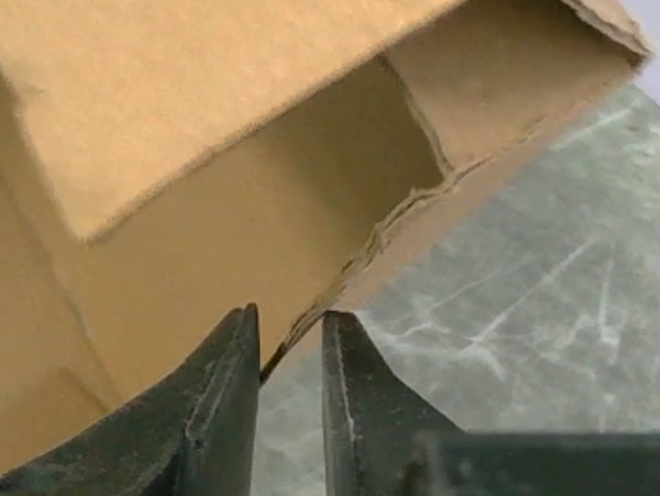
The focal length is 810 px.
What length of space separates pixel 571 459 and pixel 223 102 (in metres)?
0.07

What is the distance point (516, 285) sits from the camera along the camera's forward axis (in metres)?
0.40

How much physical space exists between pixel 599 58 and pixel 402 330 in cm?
25.4

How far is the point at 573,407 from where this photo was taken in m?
0.39

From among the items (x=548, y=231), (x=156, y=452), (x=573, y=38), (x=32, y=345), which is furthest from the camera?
(x=548, y=231)

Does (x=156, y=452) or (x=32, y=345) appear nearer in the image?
(x=156, y=452)

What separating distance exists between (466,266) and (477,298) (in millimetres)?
17

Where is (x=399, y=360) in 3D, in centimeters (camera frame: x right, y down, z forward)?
(3.2, 5.1, 37.3)

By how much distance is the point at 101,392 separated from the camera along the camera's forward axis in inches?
13.21

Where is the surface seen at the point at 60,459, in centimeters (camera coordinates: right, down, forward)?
(-2.7, 2.1, 8.1)

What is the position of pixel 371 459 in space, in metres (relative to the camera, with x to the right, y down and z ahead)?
(0.004, 0.021, 0.080)

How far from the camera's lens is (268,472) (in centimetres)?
34.1

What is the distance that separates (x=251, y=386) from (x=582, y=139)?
361 millimetres

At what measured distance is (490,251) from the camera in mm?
405

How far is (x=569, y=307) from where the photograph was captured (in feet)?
1.33

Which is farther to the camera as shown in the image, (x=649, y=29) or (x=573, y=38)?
(x=649, y=29)

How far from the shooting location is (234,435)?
0.11 m

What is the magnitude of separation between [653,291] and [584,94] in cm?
31.8

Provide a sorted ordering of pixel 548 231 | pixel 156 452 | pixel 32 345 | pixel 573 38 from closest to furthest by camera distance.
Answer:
1. pixel 156 452
2. pixel 573 38
3. pixel 32 345
4. pixel 548 231

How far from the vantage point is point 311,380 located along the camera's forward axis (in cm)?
36.0

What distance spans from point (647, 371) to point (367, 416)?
348mm

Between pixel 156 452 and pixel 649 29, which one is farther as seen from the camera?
pixel 649 29

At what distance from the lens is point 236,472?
11.1cm
